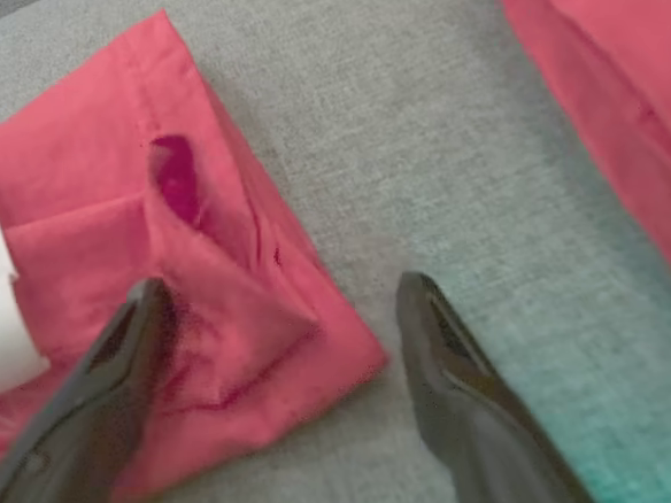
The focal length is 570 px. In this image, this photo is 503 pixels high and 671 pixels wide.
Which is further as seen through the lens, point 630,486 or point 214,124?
point 214,124

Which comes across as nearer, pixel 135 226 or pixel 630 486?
pixel 630 486

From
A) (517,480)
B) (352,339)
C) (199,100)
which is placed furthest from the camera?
(199,100)

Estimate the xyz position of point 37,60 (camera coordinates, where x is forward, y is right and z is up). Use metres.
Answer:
(0.179, -0.100, 0.064)

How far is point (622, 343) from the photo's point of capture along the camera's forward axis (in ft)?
0.29

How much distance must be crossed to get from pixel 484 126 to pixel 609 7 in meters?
0.04

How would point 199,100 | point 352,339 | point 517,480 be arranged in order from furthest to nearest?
1. point 199,100
2. point 352,339
3. point 517,480

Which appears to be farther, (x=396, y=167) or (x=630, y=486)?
(x=396, y=167)

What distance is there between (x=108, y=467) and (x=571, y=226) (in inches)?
3.31

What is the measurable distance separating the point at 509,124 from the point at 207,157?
0.06m

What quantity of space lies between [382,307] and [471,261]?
0.058 feet

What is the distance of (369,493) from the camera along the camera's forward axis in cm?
8.2

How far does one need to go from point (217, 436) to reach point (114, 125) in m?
0.07

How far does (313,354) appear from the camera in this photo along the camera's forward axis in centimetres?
8.9

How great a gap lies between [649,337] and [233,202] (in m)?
0.07

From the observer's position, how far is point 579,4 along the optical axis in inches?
3.36

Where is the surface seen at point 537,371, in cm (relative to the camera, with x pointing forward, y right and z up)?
(8.9, 3.0, -1.8)

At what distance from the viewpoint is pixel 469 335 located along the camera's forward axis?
8.9 centimetres

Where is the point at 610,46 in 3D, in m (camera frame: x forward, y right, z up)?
(0.080, 0.037, 0.028)

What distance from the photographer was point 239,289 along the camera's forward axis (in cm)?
8.9

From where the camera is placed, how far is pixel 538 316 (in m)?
0.09

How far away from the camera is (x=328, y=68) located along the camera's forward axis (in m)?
0.14

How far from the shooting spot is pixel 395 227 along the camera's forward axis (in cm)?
10.8
